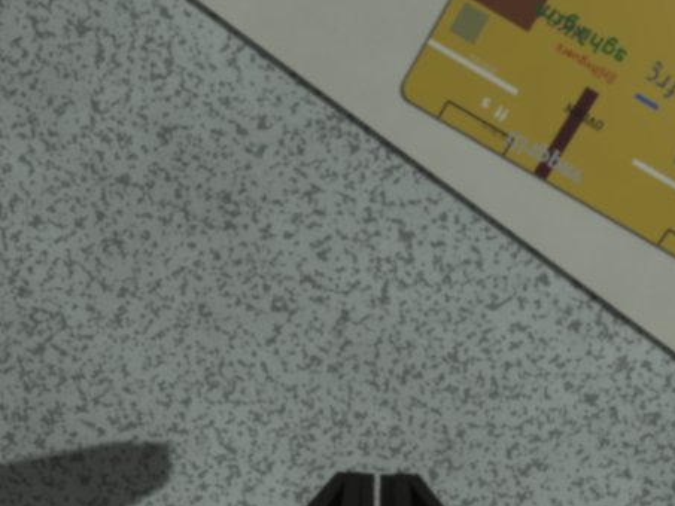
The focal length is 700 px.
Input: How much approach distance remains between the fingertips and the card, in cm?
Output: 5.0
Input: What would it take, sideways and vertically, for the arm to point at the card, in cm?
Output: right by 4.9, then up by 6.8
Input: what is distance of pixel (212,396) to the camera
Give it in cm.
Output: 16.8
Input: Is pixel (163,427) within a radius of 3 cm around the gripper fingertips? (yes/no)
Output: No
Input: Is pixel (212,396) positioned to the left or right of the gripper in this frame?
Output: left
